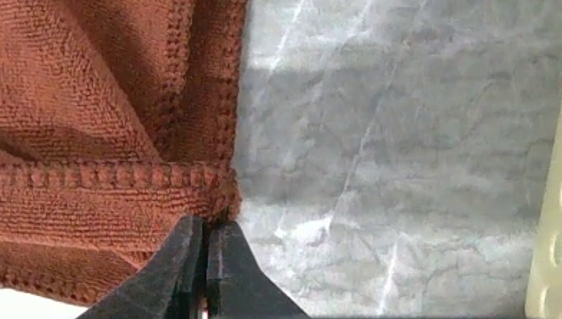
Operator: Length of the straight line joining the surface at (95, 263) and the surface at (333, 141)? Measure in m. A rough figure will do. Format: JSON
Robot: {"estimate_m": 0.08}
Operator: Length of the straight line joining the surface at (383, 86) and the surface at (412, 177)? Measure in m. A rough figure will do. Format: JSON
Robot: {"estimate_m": 0.03}
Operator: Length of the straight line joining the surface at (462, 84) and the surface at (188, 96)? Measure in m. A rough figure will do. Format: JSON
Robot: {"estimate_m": 0.08}
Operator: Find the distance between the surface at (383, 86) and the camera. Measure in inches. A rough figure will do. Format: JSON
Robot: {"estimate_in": 7}
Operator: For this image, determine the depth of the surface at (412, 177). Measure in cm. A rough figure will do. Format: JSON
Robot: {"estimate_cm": 18}
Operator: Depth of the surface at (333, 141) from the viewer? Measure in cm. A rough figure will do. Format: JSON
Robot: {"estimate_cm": 18}
